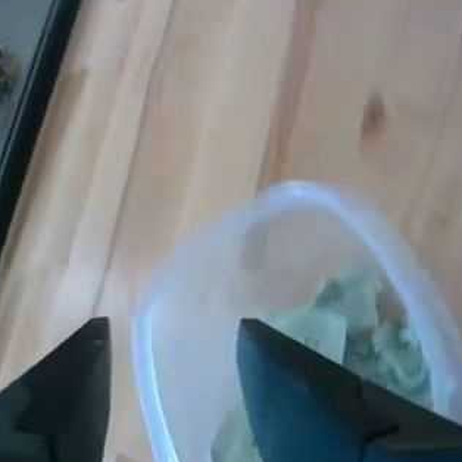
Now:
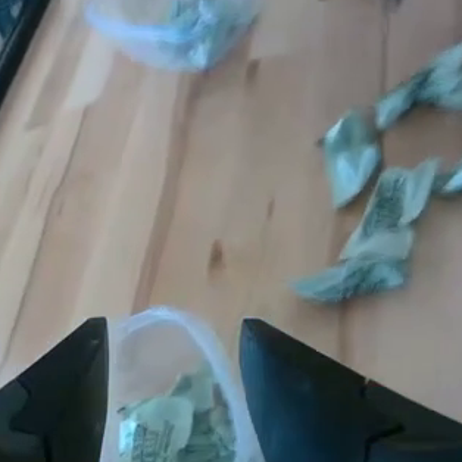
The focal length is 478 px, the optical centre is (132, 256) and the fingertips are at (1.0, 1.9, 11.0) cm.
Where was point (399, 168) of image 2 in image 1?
out of view
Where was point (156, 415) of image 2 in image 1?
[293, 333]
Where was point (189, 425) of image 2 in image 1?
[341, 346]
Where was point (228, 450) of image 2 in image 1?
[403, 385]
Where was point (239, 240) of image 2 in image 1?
[411, 89]
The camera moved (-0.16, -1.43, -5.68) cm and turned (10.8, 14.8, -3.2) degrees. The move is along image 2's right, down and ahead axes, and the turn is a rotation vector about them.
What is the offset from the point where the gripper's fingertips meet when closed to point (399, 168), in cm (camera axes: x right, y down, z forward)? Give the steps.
Same point in image 1: out of view, so can't triangulate
Estimated depth ≈ 22.5 cm
Right of the camera = (x - centre x) × depth / focal length = (399 - 132) × 22.5 / 478 = 12.6 cm
Down from the camera = (y - centre y) × depth / focal length = (168 - 256) × 22.5 / 478 = -4.1 cm
From the fingertips = (right, down, depth) - fingertips = (12.6, -4.1, 22.5) - (1.0, 1.9, 11.0) = (11.6, -6.0, 11.5) cm
Is that point where the fingertips would close? no
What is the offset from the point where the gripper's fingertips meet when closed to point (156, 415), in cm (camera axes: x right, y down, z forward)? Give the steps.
Same point in image 1: (293, 333)
Lens distortion: small
Without the rotation = (293, 333) rotated by (-10.8, -14.8, 3.2) degrees = (161, 429)
Disparity in y = 429 - 415 = 14 px
Pixels from centre = 429 - 256 = 173 px
Depth = (focal length × move down - pixels from centre × move ahead) / disparity = (478 × (-1.43) - 173 × (-5.68)) / 14 = (-683.54 - (-982.64)) / 14 = 299.1 / 14 = 21.4 cm
Right of the camera = (x - centre x) × depth / focal length = (156 - 132) × 21.4 / 478 = 1.1 cm
Down from the camera = (y - centre y) × depth / focal length = (415 - 256) × 21.4 / 478 = 7.1 cm
From the fingertips = (right, down, depth) - fingertips = (1.1, 7.1, 21.4) - (1.0, 1.9, 11.0) = (0.1, 5.2, 10.4) cm
Is that point where the fingertips would close? no
